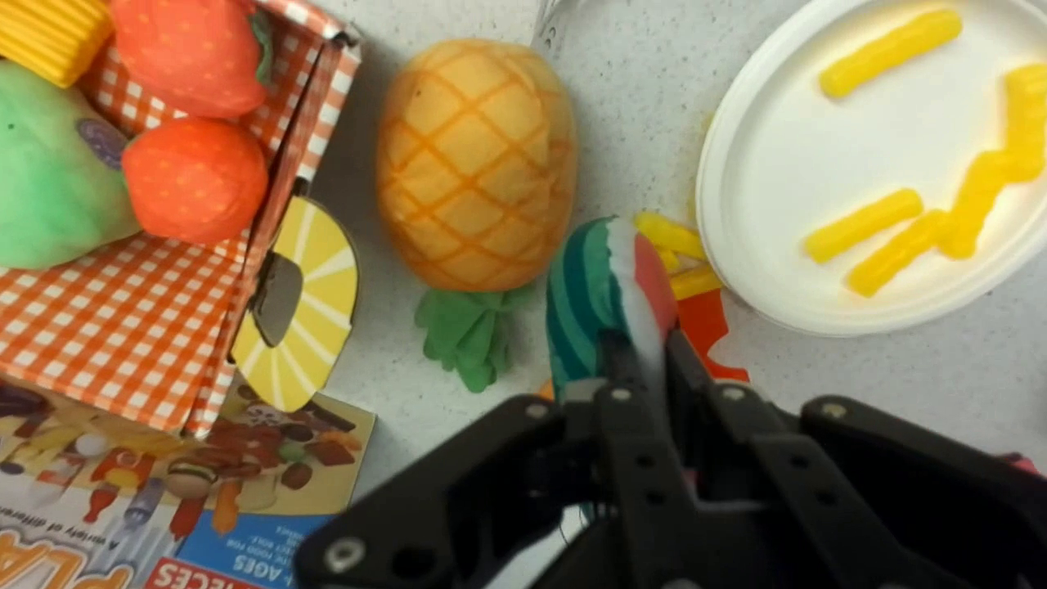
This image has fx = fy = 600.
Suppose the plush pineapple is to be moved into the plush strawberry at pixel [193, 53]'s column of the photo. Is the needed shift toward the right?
no
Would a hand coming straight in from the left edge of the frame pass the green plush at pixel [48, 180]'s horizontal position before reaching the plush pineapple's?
yes
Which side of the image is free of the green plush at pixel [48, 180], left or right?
right
